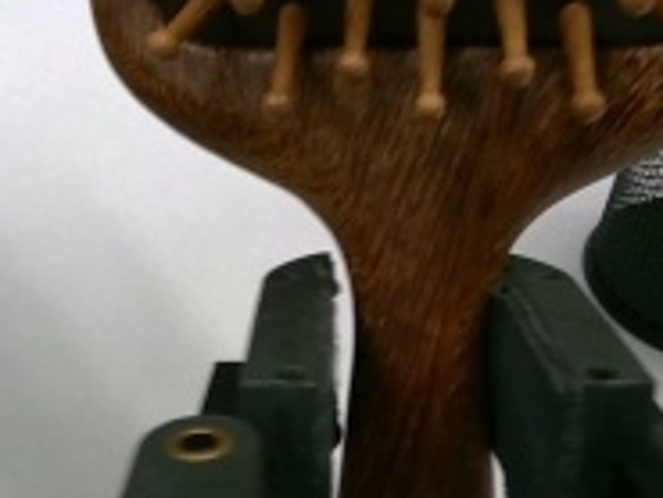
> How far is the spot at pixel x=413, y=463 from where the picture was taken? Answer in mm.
Close to 89 mm.
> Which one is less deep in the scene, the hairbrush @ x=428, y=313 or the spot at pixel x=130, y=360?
Closer: the hairbrush @ x=428, y=313
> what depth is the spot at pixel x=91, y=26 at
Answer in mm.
403 mm from the camera.
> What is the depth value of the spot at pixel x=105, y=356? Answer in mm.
Around 238 mm.
